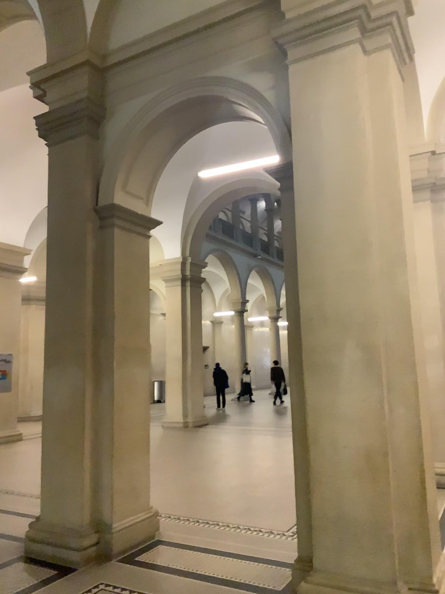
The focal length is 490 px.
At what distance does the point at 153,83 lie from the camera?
4773 millimetres

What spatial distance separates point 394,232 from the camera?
3502 mm

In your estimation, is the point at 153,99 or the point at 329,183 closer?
the point at 329,183

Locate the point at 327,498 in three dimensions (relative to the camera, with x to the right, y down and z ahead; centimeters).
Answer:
(71, 139, 332)

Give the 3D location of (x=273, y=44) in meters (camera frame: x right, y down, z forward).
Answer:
(0.42, -1.97, 3.96)

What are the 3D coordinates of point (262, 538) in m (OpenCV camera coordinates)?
(0.36, 2.21, 4.42)

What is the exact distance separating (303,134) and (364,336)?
1.55 metres

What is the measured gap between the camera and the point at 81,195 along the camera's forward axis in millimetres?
4852

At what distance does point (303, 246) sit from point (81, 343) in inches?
92.7

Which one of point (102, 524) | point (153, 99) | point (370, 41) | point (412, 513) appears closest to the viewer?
point (412, 513)

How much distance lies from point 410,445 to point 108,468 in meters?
2.65

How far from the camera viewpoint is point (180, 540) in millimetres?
4453

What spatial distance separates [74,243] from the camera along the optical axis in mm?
4844

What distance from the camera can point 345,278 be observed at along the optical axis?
3.40 m

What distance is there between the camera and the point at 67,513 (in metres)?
4.39

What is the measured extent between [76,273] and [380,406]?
9.97 feet

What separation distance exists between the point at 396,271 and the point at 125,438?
2861 millimetres

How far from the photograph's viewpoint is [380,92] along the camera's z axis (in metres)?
3.62

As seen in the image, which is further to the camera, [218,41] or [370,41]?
[218,41]

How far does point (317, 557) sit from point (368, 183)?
2.58 meters

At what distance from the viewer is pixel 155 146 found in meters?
4.95

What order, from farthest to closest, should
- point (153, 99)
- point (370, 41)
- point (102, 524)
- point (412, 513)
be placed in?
point (153, 99) → point (102, 524) → point (370, 41) → point (412, 513)

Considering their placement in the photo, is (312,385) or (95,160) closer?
(312,385)
